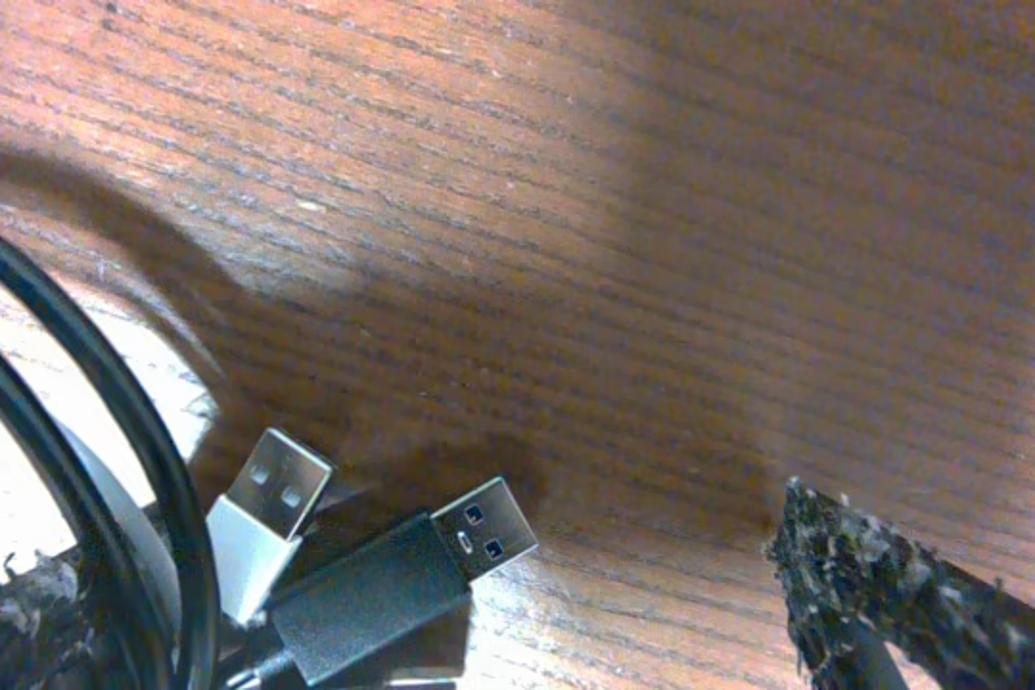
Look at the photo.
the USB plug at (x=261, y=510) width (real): 14 mm
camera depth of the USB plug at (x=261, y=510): 93 mm
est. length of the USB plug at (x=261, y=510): 25 mm
